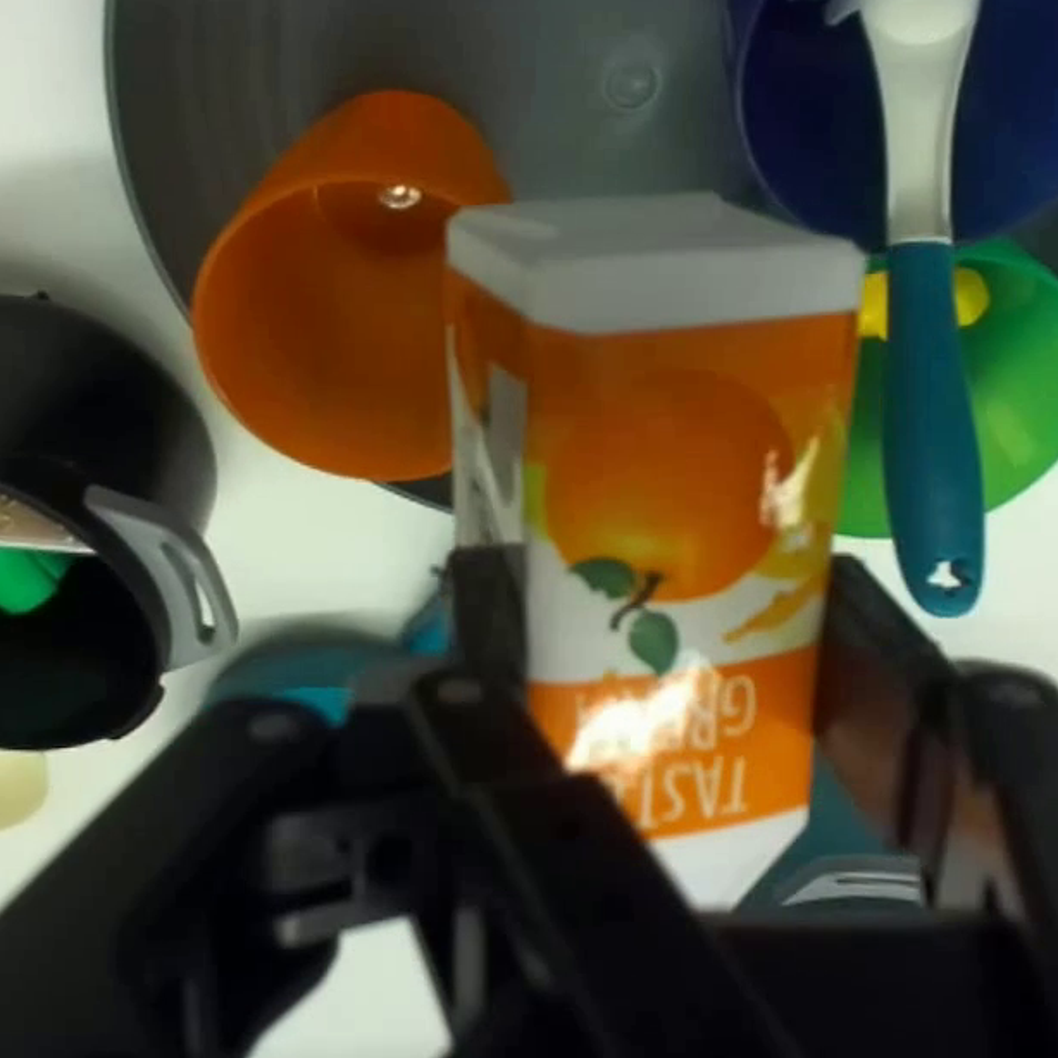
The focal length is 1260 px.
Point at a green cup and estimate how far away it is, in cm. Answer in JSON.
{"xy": [1034, 340], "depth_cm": 28.0}
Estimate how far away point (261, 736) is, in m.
0.12
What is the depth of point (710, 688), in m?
0.16
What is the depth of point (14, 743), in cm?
37.1
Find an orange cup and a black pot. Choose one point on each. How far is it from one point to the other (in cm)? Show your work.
Orange cup: at (314, 314), depth ≈ 33.0 cm
Black pot: at (7, 395), depth ≈ 32.4 cm
Gap across the image ≈ 8.1 cm
Depth gap = 33.0 - 32.4 = 0.6 cm
Distance = √(gap across the image² + depth gap²) = √(8.1² + 0.6²) = 8.1 cm
